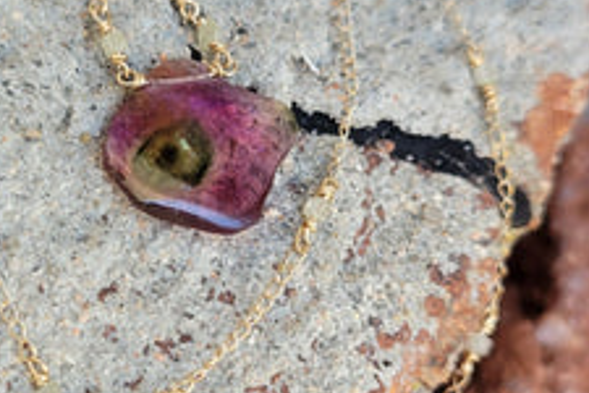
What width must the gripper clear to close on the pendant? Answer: 2.1 cm.
